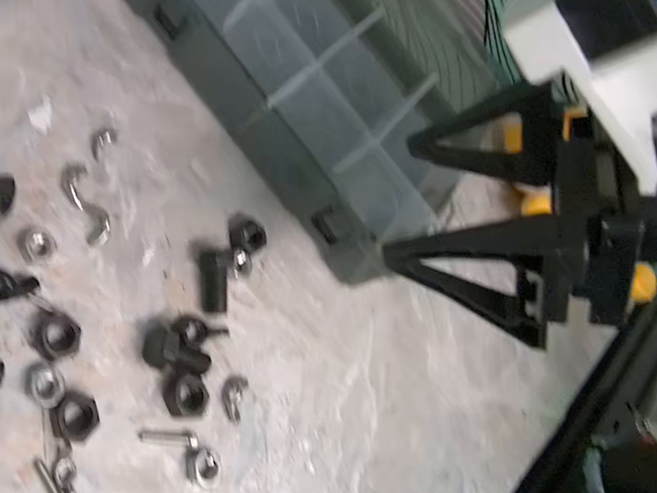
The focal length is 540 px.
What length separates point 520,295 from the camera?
30.5cm

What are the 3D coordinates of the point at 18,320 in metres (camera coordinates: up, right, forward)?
(-0.041, -0.173, 0.276)

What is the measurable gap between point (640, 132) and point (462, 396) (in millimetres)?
281

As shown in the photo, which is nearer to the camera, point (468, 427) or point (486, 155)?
point (486, 155)

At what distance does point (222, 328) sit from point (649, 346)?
1.782 feet

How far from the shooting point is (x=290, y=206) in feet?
1.429

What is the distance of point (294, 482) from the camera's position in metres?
0.372

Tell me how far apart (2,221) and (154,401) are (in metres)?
0.137

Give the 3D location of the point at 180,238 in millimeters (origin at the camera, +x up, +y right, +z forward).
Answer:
(5, -103, 367)

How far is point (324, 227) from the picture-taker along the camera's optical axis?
0.429 metres

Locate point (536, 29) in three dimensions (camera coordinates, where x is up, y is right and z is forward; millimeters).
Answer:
(84, 79, 253)

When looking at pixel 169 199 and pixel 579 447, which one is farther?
pixel 579 447

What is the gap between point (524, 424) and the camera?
1.801 ft

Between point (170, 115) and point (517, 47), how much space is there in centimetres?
23.3

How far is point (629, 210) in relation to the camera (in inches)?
11.38

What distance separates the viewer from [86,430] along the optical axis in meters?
0.280

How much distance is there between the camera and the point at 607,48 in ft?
0.827

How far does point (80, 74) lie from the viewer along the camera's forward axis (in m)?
0.349

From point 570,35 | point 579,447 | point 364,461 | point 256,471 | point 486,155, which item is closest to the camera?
point 570,35

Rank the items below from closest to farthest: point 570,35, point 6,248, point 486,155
1. point 570,35
2. point 6,248
3. point 486,155

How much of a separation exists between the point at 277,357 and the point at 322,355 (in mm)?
41

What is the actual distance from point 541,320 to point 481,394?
0.246 metres
